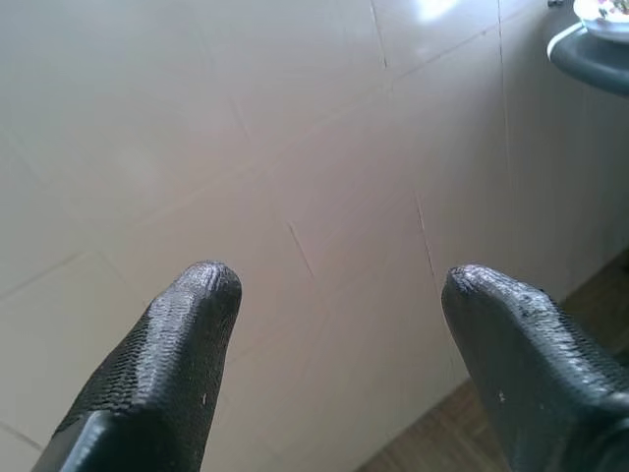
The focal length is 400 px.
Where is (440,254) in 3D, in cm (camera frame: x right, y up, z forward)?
(23.1, -3.4, 73.7)

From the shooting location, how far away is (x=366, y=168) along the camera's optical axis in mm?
579

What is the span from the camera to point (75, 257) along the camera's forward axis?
1.487 ft

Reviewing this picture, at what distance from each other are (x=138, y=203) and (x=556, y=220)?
2.769ft

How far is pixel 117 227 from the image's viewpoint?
0.461 m

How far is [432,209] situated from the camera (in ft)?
2.225

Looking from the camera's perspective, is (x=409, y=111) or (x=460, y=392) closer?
(x=409, y=111)

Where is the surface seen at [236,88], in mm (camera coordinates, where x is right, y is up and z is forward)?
(-93, 170, 457)

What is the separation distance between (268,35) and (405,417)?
82.2cm

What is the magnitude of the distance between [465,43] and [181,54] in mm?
408

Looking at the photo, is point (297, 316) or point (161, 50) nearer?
point (161, 50)

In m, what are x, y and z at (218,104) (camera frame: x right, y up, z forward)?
(-0.113, 0.151, 0.456)

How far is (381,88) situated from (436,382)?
2.195 feet

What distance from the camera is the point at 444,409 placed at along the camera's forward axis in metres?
0.893

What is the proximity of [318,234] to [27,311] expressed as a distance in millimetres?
371

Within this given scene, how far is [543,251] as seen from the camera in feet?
2.909

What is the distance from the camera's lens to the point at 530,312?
2.79 inches

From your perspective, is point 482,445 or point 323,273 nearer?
point 323,273

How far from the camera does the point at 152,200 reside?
18.37 inches

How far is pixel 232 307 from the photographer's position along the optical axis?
9.5 cm

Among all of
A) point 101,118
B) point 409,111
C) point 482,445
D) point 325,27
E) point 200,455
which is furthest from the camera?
point 482,445

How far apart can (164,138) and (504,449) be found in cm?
44.8

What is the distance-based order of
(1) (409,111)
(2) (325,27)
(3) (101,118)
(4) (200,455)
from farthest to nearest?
1. (1) (409,111)
2. (2) (325,27)
3. (3) (101,118)
4. (4) (200,455)
